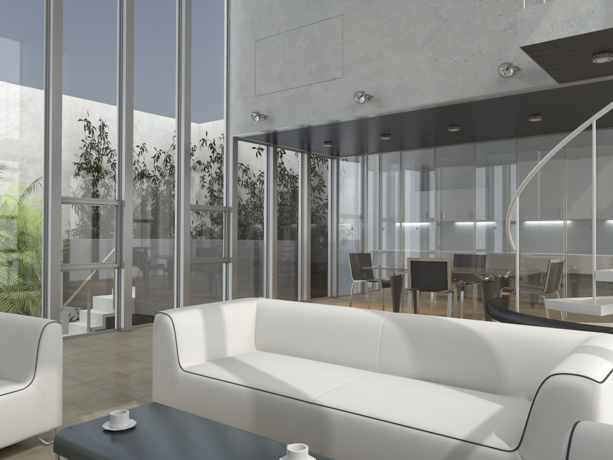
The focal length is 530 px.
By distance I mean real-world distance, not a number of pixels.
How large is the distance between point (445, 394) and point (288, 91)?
18.0ft

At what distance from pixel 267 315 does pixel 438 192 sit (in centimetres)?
579

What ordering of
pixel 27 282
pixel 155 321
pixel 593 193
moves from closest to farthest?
pixel 593 193, pixel 155 321, pixel 27 282

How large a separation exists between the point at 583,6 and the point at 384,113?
2.76 meters

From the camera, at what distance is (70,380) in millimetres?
4341

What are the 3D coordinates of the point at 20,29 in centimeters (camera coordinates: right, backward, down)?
(-307, -570, -215)

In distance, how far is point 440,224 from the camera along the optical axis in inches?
348

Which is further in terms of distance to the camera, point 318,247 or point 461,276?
point 318,247

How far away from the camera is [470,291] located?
28.1 feet

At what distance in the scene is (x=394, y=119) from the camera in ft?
22.5

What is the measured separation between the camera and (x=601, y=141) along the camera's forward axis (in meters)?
7.40

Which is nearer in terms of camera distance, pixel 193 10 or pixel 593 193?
pixel 593 193

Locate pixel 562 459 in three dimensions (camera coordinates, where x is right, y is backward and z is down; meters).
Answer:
(0.67, -1.38, 0.60)

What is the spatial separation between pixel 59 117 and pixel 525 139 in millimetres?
6425

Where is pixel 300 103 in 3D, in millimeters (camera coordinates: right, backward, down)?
(-85, -7209, -1711)

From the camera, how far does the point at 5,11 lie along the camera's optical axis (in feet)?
18.3

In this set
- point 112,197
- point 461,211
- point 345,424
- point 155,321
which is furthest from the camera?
point 461,211

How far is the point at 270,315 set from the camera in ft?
12.4

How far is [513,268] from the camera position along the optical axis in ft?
26.6

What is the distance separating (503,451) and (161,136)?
612 centimetres

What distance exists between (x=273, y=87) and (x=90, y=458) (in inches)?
245

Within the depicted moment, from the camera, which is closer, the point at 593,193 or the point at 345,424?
the point at 345,424

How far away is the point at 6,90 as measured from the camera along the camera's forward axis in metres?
5.59
